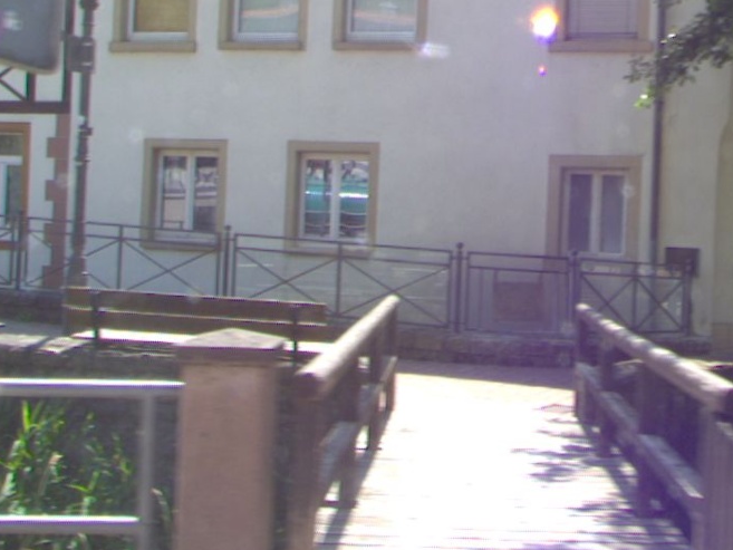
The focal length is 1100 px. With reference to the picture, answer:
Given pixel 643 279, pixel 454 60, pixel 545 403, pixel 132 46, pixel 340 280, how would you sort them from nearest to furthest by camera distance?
1. pixel 545 403
2. pixel 340 280
3. pixel 643 279
4. pixel 454 60
5. pixel 132 46

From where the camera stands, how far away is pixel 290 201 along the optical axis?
16122 mm

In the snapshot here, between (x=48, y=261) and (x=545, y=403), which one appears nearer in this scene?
(x=545, y=403)

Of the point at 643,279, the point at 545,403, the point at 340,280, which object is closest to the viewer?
the point at 545,403

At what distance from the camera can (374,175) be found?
51.3 feet

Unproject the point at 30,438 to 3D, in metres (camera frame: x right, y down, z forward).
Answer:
(-2.51, 1.19, 8.91)

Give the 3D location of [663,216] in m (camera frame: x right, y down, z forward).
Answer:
(3.94, -0.73, 14.14)

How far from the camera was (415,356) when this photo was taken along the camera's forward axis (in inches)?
476

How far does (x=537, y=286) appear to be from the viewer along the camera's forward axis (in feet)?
39.8

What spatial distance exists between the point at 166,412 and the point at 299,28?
8719mm

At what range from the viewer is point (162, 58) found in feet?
55.5

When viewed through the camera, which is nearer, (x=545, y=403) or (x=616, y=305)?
(x=545, y=403)

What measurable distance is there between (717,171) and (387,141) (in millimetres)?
4646

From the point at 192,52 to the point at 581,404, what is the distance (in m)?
9.94

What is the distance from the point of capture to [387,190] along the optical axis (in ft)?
51.2

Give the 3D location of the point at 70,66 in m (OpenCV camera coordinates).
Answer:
(-1.16, -0.81, 4.59)

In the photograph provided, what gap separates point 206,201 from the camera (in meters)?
17.1

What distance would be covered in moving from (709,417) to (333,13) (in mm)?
8555

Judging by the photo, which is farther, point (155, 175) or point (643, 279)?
point (155, 175)

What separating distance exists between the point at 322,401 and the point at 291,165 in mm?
7886

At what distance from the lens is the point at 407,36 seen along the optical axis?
616 inches

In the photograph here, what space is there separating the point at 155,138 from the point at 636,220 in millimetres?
7314

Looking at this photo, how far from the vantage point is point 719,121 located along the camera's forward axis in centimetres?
1379
